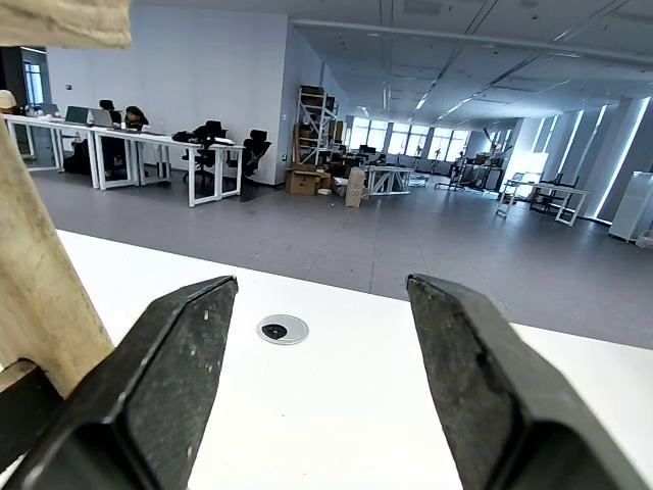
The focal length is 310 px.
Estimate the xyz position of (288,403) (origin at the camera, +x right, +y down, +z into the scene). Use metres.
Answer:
(-0.028, 0.116, 0.260)

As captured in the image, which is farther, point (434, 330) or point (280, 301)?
point (280, 301)

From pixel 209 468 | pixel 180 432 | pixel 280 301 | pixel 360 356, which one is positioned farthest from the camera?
pixel 280 301

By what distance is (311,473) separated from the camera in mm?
209

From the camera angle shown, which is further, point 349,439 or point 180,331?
point 349,439

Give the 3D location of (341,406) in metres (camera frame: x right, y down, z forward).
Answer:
(0.016, 0.120, 0.263)

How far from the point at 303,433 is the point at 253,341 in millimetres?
120

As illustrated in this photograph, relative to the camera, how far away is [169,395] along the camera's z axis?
6.2cm

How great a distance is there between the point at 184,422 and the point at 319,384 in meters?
0.23

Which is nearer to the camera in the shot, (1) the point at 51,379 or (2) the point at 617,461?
(2) the point at 617,461

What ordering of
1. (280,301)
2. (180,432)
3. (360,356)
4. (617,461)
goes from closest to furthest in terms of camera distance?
(617,461), (180,432), (360,356), (280,301)

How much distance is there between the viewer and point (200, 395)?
7.4 cm

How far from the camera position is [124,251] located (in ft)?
1.62

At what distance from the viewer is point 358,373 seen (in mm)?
305

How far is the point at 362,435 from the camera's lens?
24.1 centimetres

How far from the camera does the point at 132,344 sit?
60 millimetres

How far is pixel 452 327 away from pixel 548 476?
0.099 feet

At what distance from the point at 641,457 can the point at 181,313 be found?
1.225 ft

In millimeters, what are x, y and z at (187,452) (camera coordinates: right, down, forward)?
(-29, 41, 68)

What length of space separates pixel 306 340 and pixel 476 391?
11.43 inches

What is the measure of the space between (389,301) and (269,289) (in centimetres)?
17.3

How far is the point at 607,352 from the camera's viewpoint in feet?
1.29

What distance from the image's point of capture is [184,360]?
67 mm
